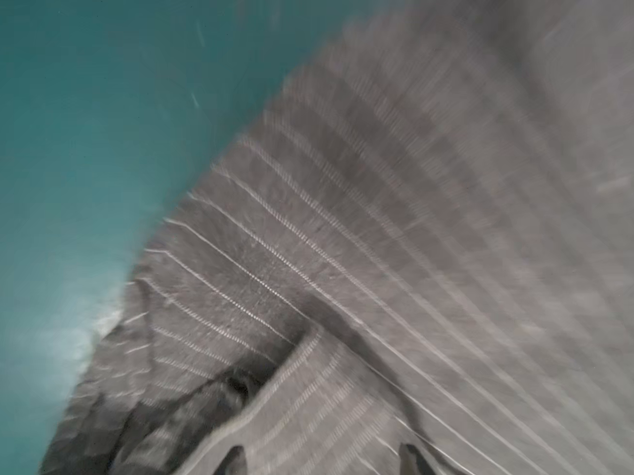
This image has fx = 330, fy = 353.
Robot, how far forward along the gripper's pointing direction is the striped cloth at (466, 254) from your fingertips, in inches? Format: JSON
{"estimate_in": 2.6}

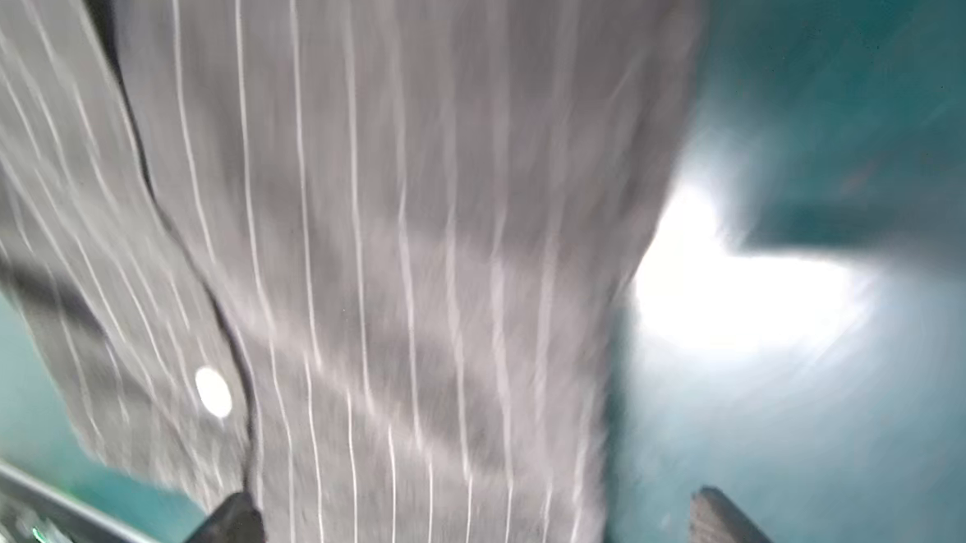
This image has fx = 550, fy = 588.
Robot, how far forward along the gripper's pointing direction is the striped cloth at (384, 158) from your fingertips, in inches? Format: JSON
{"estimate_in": 2.4}

